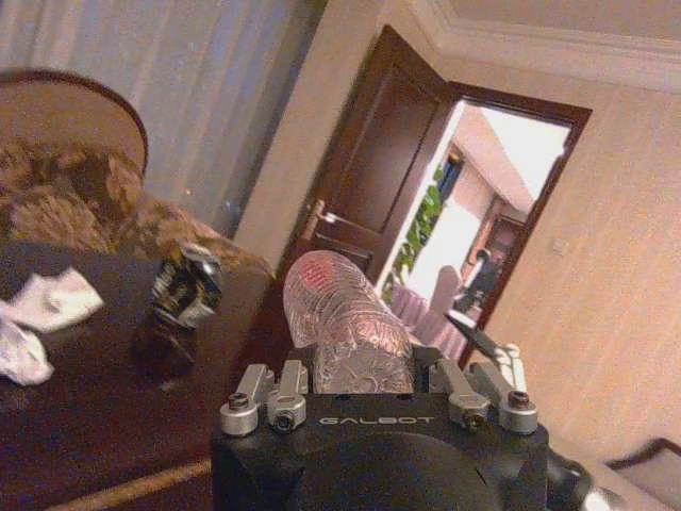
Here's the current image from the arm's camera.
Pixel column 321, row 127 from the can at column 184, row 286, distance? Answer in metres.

About 2.10 metres.

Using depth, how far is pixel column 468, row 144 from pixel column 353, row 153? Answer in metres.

About 1.03 metres.

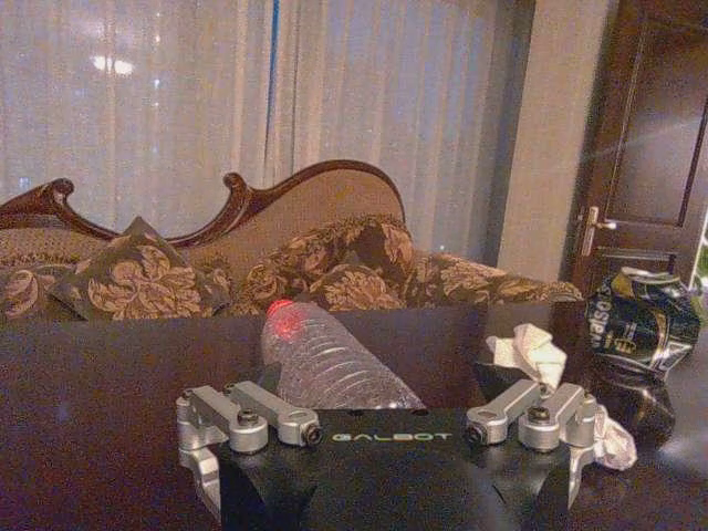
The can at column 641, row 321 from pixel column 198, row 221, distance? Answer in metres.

About 2.14 metres.

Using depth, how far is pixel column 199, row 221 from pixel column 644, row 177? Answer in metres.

About 2.28 metres.

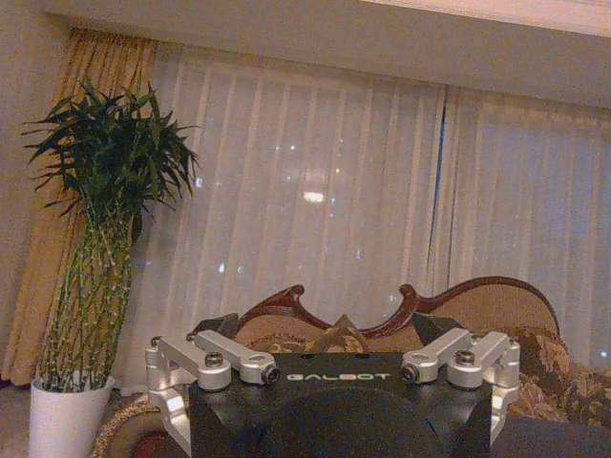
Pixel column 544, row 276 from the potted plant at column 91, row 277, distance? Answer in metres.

About 2.81 metres.

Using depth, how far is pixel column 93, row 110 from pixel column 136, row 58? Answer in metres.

About 1.01 metres.

